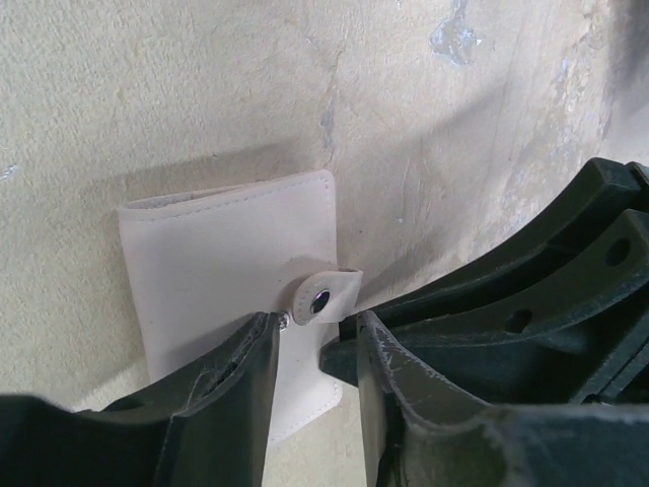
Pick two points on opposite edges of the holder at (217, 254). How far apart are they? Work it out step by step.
Actual size ≈ 8.3 cm
Edge pixels: (142, 335), (358, 291)
Size in the image = √((358 - 142)² + (335 - 291)²) = 220 px
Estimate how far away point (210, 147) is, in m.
0.140
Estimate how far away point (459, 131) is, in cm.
22.0
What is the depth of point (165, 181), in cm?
13.4
